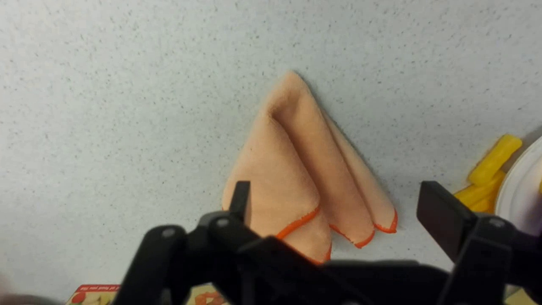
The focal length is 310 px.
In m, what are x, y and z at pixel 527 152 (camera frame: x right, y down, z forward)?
(0.217, -0.001, 0.264)

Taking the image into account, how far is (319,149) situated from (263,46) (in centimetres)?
10.2

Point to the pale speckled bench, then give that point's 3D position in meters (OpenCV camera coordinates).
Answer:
(127, 127), at (-0.143, -0.026, 0.307)

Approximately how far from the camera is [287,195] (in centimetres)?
29.8

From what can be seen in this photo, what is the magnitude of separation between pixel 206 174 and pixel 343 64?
0.561 feet

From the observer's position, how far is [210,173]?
0.32 meters

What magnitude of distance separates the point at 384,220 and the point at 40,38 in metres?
0.36

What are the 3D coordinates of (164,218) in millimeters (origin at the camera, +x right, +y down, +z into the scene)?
(-120, 73, 346)

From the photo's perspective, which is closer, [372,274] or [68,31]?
[372,274]

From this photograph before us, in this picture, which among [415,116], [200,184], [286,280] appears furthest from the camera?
[200,184]

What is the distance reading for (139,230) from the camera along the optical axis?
35.5 cm

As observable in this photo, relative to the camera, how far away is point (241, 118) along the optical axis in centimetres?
29.3

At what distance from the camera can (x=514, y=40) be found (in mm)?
250

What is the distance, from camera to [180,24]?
265mm

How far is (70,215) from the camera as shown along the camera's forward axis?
356mm

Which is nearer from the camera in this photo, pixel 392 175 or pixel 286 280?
pixel 286 280

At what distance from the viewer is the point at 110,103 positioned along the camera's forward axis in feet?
0.98

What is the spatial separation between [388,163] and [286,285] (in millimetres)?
247
